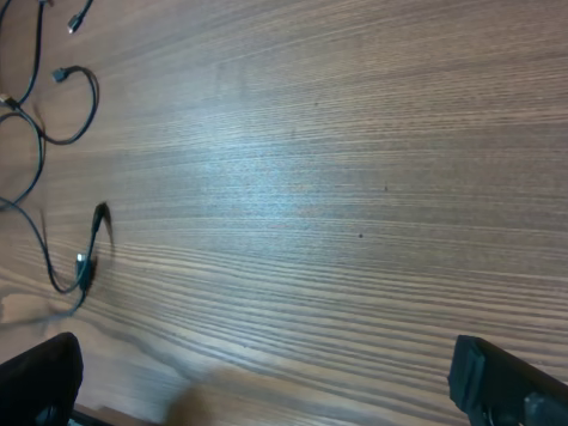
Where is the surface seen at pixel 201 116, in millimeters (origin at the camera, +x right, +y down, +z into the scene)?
(-99, -115, 461)

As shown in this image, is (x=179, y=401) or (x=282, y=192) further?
(x=179, y=401)

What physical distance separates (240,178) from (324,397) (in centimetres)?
23.7

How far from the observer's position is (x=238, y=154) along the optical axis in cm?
43.3

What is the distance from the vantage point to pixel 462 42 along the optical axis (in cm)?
33.7

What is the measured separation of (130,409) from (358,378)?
0.980 ft

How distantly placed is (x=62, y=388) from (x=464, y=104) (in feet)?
1.136

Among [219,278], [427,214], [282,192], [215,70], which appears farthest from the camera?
[215,70]

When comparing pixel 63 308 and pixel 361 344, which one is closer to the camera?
pixel 361 344

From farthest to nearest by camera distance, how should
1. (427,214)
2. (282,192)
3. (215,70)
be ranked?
(215,70), (282,192), (427,214)

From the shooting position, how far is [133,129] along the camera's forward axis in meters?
0.513

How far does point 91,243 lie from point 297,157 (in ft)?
1.067

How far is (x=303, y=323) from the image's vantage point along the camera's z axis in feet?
1.250

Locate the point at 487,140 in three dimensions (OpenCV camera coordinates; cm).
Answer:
(16.7, -6.0, 32.2)

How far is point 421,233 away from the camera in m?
0.339

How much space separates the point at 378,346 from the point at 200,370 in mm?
204

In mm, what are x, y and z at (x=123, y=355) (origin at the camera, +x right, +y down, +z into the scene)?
(-204, 182, 486)

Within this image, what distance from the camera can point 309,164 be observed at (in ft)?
1.288

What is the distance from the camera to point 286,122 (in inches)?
16.07

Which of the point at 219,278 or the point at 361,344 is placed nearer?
the point at 361,344

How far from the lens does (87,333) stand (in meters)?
0.519

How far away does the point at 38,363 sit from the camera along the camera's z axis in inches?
2.96

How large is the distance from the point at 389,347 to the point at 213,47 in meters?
0.383
